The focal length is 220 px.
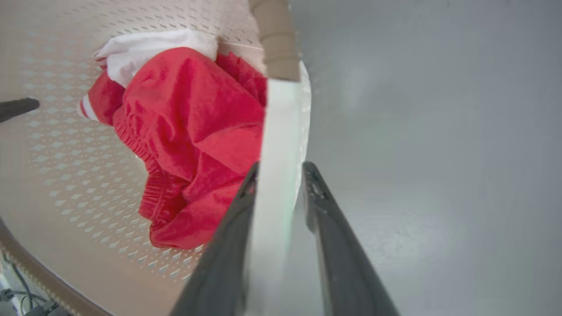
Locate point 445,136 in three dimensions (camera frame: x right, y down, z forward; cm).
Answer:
(20.7, -2.3, 26.3)

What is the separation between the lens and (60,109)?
0.836 feet

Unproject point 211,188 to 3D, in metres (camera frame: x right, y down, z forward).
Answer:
(-0.066, 0.032, 0.213)

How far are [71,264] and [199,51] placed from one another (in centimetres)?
25.0

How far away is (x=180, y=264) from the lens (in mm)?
219

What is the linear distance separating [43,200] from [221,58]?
0.265 meters

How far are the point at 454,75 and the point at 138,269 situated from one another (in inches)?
16.19

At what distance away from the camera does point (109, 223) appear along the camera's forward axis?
0.256m

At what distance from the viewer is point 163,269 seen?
0.718ft

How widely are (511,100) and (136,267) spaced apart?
45.4 centimetres

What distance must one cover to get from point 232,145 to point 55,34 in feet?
0.779

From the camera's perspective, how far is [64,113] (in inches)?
10.17

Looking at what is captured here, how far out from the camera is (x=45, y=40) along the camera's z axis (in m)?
0.220

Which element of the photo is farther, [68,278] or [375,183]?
[375,183]

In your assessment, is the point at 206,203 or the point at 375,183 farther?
the point at 375,183

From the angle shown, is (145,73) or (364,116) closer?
(145,73)

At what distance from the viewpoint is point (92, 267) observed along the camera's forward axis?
8.21 inches

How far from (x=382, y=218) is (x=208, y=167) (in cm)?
23.5

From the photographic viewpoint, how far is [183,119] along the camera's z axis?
210 mm

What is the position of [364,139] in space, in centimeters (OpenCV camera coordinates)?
(11.4, -2.1, 28.9)

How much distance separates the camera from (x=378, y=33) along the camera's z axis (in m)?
0.260
